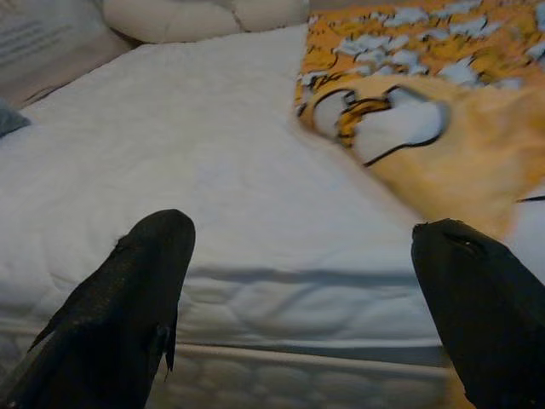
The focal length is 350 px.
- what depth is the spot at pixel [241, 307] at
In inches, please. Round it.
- 15 inches
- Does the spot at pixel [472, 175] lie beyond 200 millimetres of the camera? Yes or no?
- Yes
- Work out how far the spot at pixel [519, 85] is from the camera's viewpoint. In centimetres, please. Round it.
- 57 centimetres
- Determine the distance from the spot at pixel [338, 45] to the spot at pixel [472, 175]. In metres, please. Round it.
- 0.69 metres
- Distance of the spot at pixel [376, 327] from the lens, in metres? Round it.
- 0.34 metres
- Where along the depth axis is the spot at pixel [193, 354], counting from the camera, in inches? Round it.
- 16 inches
